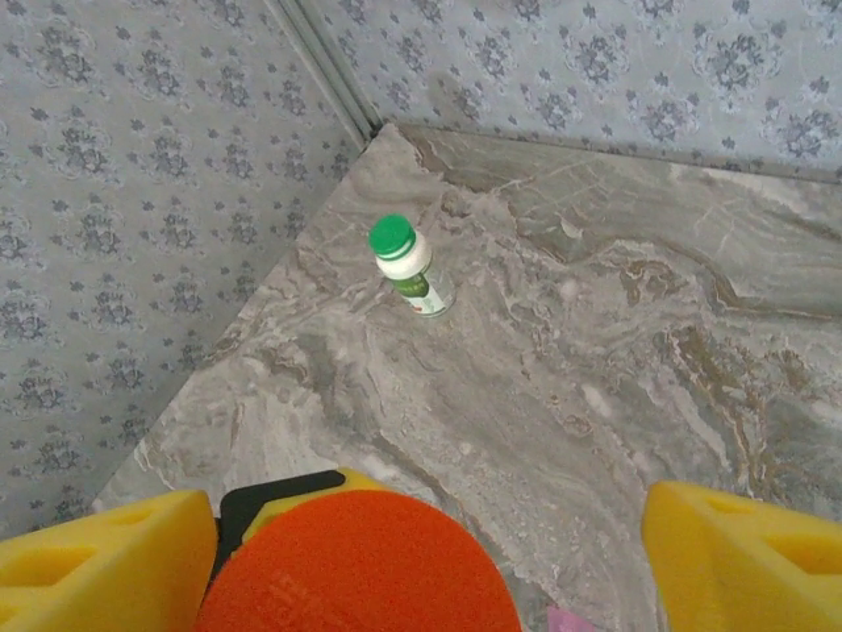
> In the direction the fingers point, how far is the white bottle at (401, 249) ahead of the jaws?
Close to 35.6 cm.
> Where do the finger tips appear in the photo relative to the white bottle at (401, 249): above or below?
In the photo, the finger tips are below the white bottle at (401, 249).
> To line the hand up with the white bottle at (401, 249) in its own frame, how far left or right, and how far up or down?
Shift 1.8 cm left and 6.5 cm down.
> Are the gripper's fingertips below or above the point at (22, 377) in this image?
In the image, the gripper's fingertips are below the point at (22, 377).
